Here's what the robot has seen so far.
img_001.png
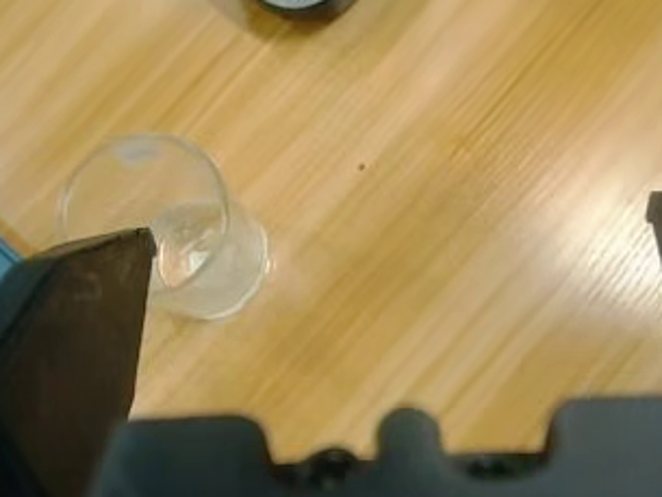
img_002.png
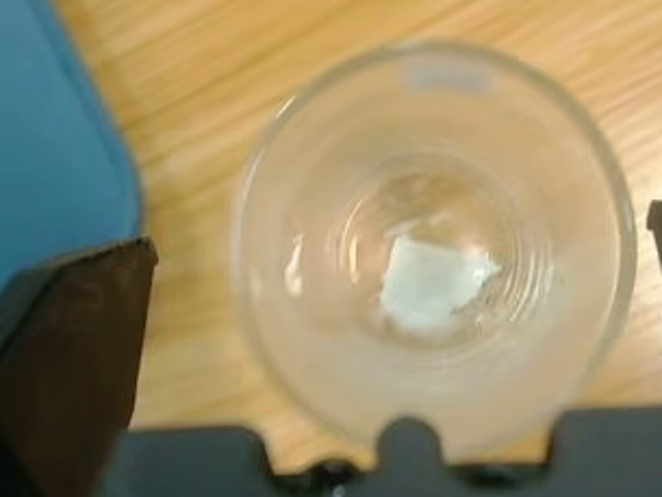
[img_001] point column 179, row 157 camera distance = 353 mm
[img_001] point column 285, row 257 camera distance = 349 mm
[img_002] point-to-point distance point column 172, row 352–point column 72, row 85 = 87 mm
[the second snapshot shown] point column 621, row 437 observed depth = 51 mm
